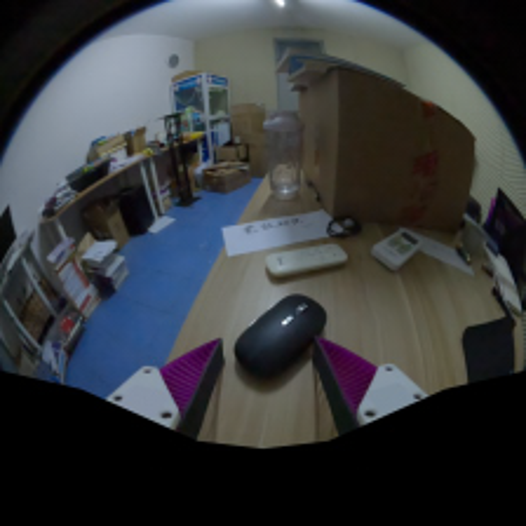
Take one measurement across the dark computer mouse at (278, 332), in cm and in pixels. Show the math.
Actual size: about 5.2 cm
Edge pixels: (261, 315), (300, 354)
Size in the image = sqrt((300 - 261)^2 + (354 - 315)^2) = 55 px
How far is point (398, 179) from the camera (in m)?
0.307
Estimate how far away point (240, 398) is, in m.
0.157
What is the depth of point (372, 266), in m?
0.284
